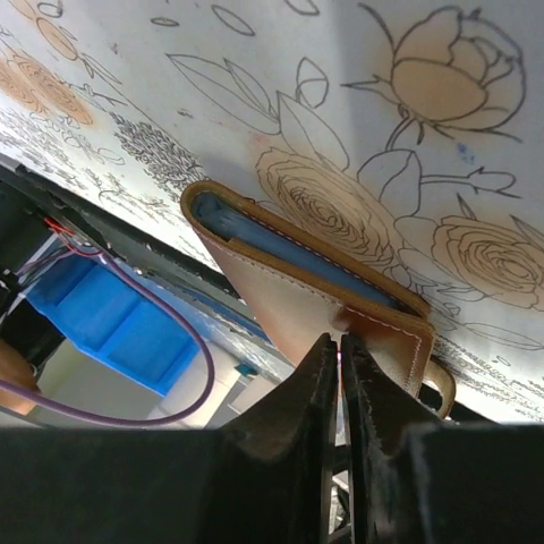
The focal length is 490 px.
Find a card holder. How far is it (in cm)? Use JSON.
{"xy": [313, 294], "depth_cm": 12.8}
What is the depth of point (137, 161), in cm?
16.6
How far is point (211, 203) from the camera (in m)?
0.133
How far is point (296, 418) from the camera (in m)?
0.081
